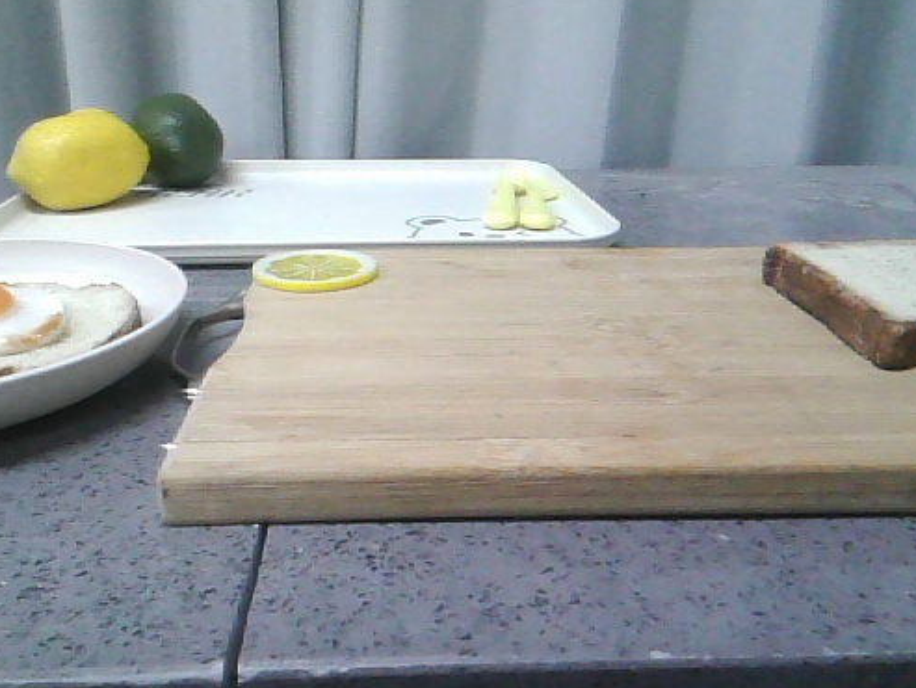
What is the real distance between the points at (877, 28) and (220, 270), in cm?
69.3
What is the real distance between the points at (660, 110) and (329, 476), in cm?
71.7
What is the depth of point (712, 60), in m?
0.832
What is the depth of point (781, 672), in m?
0.211
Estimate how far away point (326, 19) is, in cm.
74.2
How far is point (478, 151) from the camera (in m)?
0.859
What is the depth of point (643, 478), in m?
0.256
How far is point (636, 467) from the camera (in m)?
0.255
